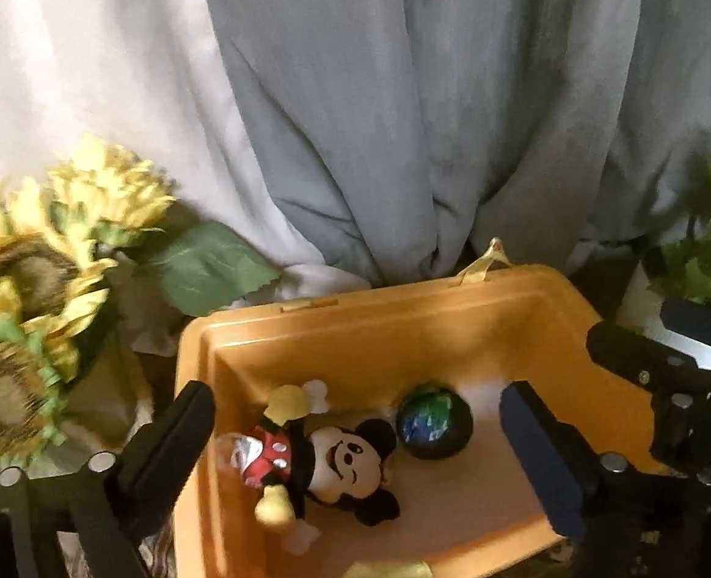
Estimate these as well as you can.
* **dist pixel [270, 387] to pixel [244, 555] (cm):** 13.0
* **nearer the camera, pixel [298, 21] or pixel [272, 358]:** pixel [298, 21]
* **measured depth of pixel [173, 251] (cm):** 24.0
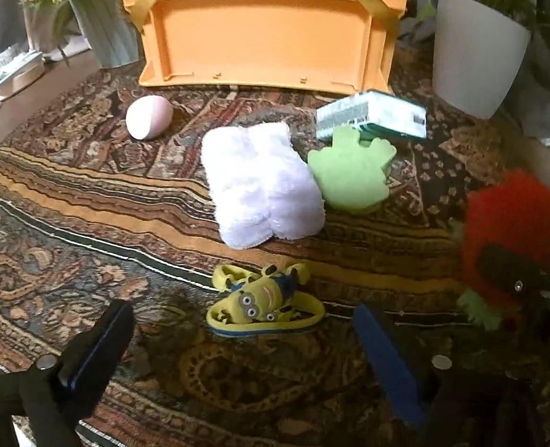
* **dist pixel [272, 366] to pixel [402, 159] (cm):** 19.3
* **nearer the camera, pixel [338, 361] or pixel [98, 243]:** pixel [338, 361]
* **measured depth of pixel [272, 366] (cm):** 12.1
